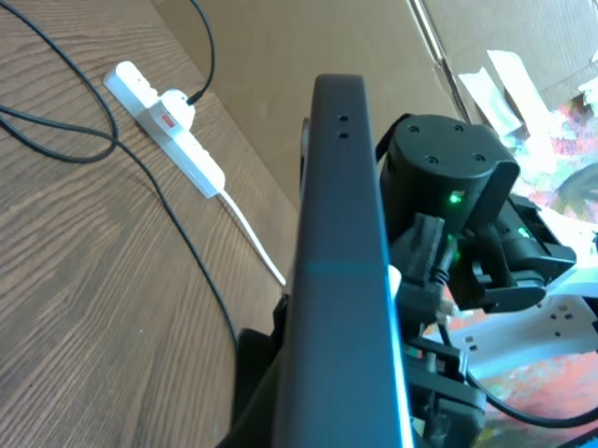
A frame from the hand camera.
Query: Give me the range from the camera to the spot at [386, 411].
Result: 2.2 in
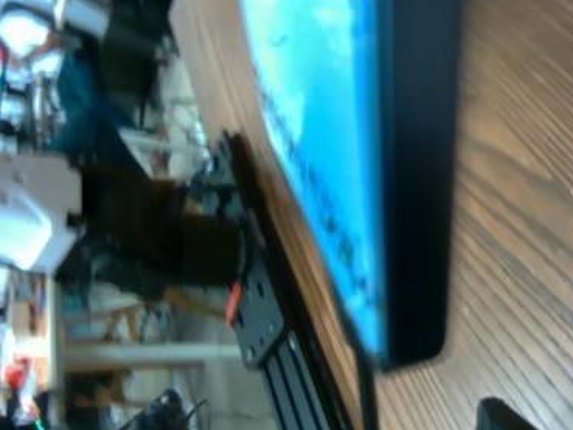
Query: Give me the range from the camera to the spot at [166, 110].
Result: 136.2 in
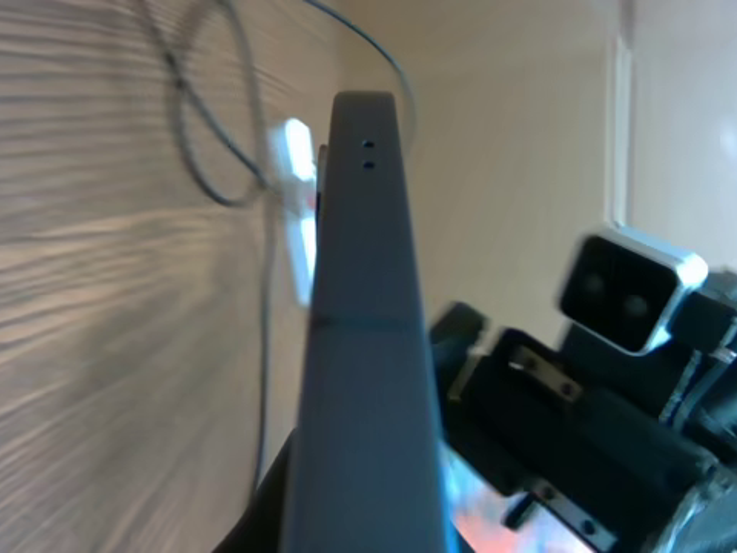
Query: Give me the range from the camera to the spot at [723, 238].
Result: 31.6 in
